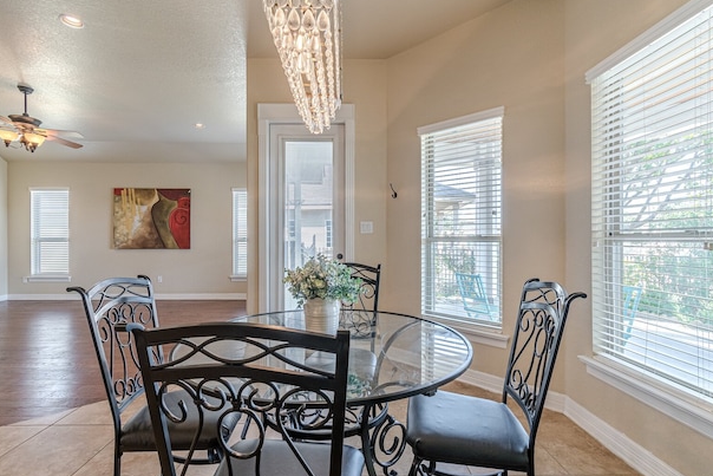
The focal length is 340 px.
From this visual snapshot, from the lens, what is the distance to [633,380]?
1.75 metres

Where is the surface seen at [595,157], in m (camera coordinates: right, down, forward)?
(1.45, -0.48, 2.12)

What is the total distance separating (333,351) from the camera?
680 mm

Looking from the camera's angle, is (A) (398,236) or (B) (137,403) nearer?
(B) (137,403)

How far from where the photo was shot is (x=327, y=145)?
129 inches

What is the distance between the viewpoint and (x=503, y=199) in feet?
8.54

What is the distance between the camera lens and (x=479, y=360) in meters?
2.72

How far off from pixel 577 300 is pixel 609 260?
0.33 m

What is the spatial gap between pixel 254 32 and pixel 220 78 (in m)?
1.03

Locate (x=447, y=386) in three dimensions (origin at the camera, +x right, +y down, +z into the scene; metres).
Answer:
(0.74, 1.20, 2.76)

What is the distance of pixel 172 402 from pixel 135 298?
1.67 ft

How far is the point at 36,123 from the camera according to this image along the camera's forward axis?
12.1 feet

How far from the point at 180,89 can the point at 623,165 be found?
4.16m

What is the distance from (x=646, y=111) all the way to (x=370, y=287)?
220 centimetres

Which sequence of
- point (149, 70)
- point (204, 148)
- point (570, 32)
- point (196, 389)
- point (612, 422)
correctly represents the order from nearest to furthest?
1. point (196, 389)
2. point (612, 422)
3. point (570, 32)
4. point (149, 70)
5. point (204, 148)

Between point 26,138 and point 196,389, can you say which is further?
point 26,138

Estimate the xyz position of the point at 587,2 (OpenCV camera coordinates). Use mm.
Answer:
(1409, -1433, 2151)

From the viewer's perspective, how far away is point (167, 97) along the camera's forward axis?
4.11 metres

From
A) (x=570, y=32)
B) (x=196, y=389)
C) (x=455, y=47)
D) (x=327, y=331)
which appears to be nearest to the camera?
(x=196, y=389)

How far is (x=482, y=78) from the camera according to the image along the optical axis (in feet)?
8.85

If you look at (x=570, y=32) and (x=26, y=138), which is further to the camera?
(x=26, y=138)

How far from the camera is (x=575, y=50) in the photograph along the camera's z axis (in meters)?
2.25

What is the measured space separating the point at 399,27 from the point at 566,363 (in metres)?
2.77
